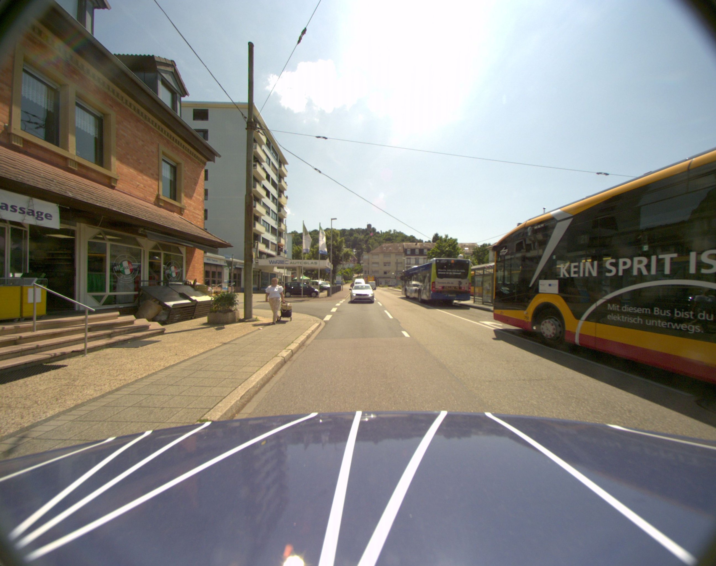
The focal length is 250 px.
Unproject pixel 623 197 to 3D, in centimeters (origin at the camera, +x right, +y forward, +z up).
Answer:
(444, 422, 149)

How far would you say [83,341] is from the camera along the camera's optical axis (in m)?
5.25

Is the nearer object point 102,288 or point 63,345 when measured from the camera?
point 63,345

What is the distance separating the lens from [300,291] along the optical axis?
2546 centimetres

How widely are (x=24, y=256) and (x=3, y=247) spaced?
43cm

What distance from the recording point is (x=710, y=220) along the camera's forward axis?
3278 millimetres

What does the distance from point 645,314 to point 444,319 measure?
730 cm

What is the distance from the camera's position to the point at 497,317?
8044 mm

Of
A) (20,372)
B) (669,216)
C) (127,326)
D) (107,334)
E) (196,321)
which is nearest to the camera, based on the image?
(669,216)

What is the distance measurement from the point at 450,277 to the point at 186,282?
1422 centimetres

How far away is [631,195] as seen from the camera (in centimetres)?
405

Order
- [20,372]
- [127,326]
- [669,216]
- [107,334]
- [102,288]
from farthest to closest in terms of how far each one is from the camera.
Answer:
[102,288], [127,326], [107,334], [20,372], [669,216]

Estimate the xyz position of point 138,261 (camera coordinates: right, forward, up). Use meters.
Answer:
(-8.26, 9.39, 0.92)

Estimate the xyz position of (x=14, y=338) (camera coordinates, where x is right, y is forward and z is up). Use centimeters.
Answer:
(-620, 451, -94)

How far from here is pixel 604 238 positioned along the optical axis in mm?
4518

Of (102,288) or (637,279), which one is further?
(102,288)

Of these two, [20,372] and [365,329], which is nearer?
[20,372]

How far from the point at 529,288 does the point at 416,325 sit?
3956 mm

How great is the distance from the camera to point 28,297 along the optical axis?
5.11 meters

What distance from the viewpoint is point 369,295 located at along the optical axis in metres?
19.0

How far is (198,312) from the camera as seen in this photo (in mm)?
9666

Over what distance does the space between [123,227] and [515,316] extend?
36.1ft

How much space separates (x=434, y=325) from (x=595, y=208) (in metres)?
5.97
